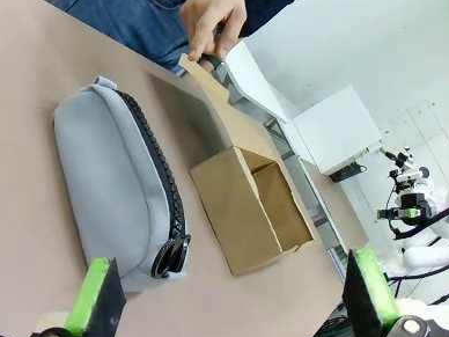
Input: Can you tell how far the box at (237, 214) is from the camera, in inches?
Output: 24.4 in
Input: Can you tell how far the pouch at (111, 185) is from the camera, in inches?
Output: 14.6 in
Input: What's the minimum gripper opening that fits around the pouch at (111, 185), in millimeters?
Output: 100 mm
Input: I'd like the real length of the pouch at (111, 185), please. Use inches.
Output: 8.1 in
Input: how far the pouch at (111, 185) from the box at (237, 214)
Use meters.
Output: 0.291 m
